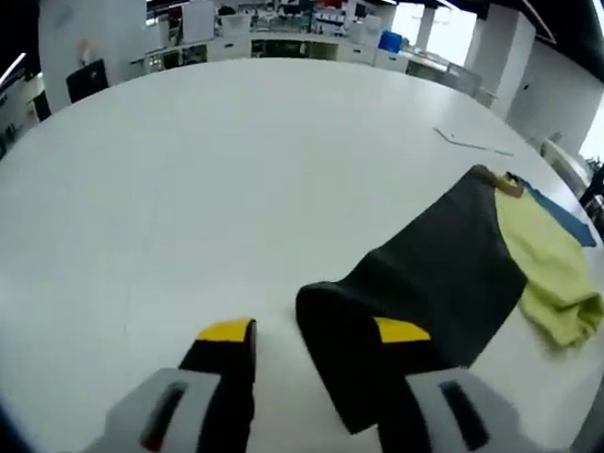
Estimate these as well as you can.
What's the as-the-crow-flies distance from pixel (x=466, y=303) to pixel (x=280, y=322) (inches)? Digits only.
5.8
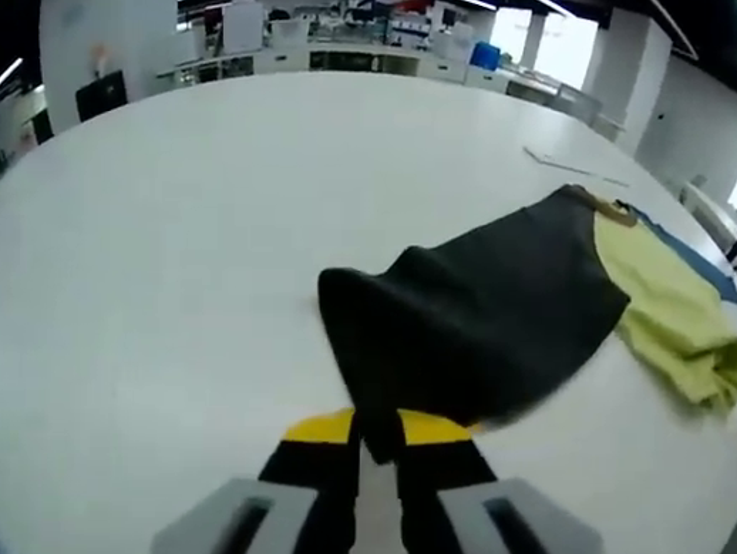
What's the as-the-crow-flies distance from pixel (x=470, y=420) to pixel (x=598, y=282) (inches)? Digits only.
6.8
